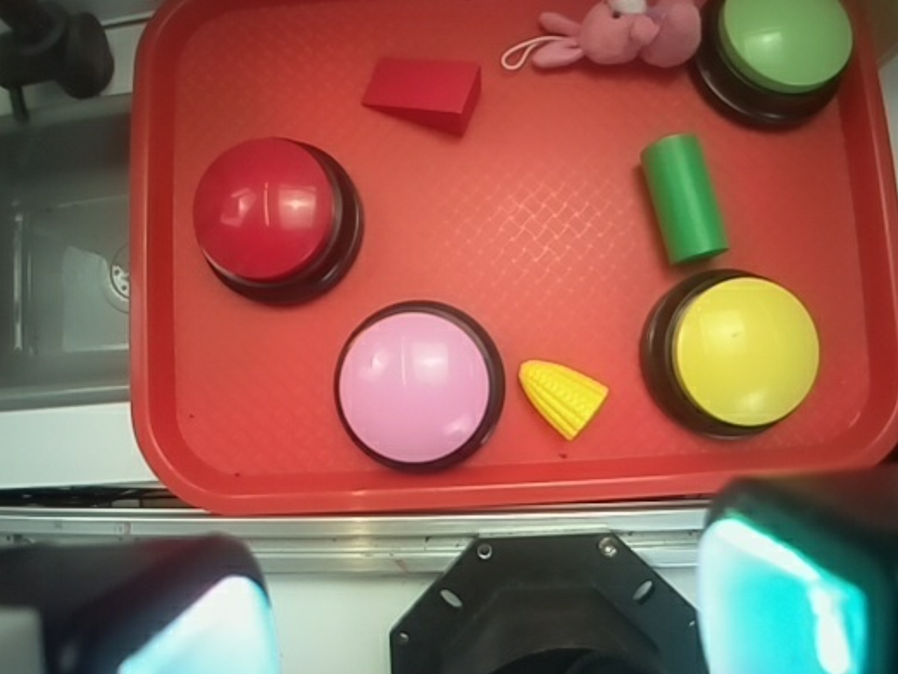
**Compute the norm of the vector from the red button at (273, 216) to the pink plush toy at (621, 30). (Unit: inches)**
Somewhere around 7.8 inches.

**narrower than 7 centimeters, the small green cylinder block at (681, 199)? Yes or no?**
yes

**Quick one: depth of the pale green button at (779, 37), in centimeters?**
The depth is 27.6 centimeters.

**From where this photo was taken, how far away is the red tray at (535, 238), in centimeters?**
About 30.2 centimeters from the camera.

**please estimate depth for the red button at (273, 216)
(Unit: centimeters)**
About 27.1 centimeters.

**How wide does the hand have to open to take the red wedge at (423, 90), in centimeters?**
Maybe 3.2 centimeters.

